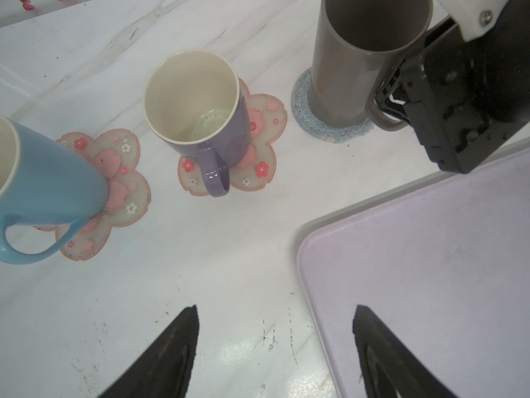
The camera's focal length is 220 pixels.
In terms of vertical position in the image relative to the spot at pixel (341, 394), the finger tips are further up.
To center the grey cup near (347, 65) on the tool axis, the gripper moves 5.6 cm to the right and 9.3 cm up.
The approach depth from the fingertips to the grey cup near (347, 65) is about 13.8 cm.
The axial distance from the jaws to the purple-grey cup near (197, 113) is 21.9 cm.
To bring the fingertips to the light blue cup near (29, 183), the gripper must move 19.7 cm to the left, 1.5 cm up and 10.0 cm forward.
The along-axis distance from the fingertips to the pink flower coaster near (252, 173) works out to 18.7 cm.
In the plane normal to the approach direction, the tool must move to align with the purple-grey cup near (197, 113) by 9.6 cm to the left and 4.7 cm up.
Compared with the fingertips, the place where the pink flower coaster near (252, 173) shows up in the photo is higher.
